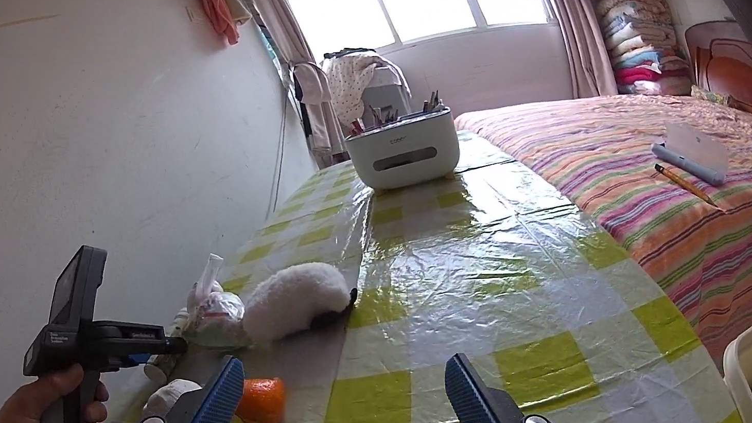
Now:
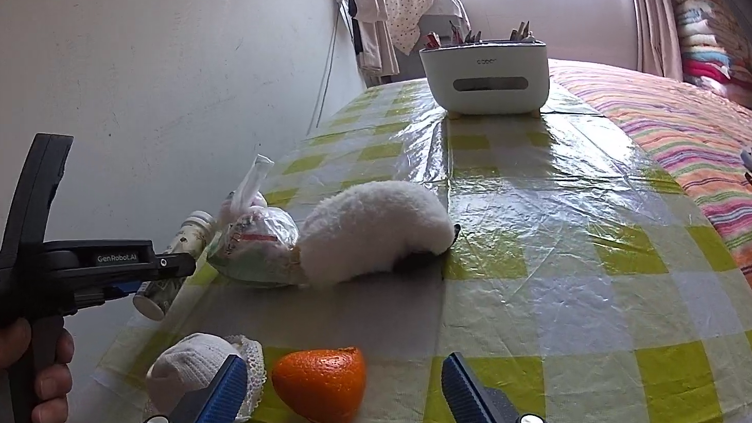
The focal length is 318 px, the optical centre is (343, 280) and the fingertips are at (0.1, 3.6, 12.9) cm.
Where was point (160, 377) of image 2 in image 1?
[152, 407]
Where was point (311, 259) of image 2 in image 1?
[251, 326]
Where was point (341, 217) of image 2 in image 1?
[268, 294]
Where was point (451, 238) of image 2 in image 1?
[347, 299]
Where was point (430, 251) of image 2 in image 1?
[332, 311]
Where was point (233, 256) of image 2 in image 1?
[200, 329]
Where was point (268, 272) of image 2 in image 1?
[225, 339]
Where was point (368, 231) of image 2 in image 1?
[286, 302]
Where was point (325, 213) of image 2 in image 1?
[258, 293]
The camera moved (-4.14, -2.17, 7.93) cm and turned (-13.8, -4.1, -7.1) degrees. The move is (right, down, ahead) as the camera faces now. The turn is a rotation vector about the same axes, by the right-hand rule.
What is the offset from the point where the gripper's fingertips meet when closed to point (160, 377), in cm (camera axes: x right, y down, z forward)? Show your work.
Same point in image 1: (152, 407)
Lens distortion: too large to triangulate
Depth ≈ 13.6 cm
Right of the camera ≈ -9.3 cm
Down from the camera ≈ 4.9 cm
Offset = (right, down, depth) − fingertips = (-9.3, 4.9, 13.6) − (0.1, 3.6, 12.9) = (-9.4, 1.3, 0.7) cm
Would the fingertips close on that exact spot? no
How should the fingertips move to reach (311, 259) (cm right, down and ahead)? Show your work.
Same point in image 1: (251, 326)
Lens distortion: too large to triangulate
Depth ≈ 18.8 cm
Right of the camera = (x − centre x) × depth ÷ focal length = (311 − 343) × 18.8 ÷ 318 = -1.9 cm
Down from the camera = (y − centre y) × depth ÷ focal length = (259 − 280) × 18.8 ÷ 318 = -1.2 cm
Offset = (right, down, depth) − fingertips = (-1.9, -1.2, 18.8) − (0.1, 3.6, 12.9) = (-2.0, -4.8, 5.9) cm
Would the fingertips close on that exact spot? no
